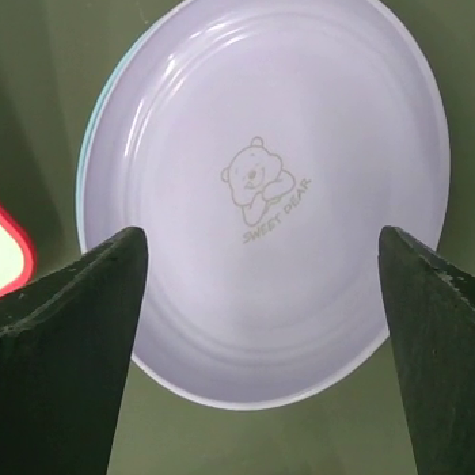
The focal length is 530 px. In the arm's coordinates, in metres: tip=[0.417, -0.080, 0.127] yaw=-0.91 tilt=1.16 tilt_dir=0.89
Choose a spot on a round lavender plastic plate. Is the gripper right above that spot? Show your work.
Round lavender plastic plate: at (268, 128)
Spot straight below the gripper: (363, 257)
Offset right in the image ~ -0.046 m
Offset up in the image ~ 0.064 m
Image right, in the arm's axes = (cos(yaw), sin(yaw)) = (cos(-0.91), sin(-0.91)) = (0.614, -0.790)
Image up, in the arm's axes = (-sin(yaw), cos(yaw)) = (0.790, 0.614)
Move = offset right * image right + offset up * image up = -0.046 * (0.614, -0.790) + 0.064 * (0.790, 0.614) = (0.022, 0.076) m
Goal = tip + move = (0.417, -0.080) + (0.022, 0.076) = (0.439, -0.004) m
Length of the move = sqrt(0.022**2 + 0.076**2) = 0.079 m
Lined up (within 0.02 m)? 0.079 >= 0.02, so no
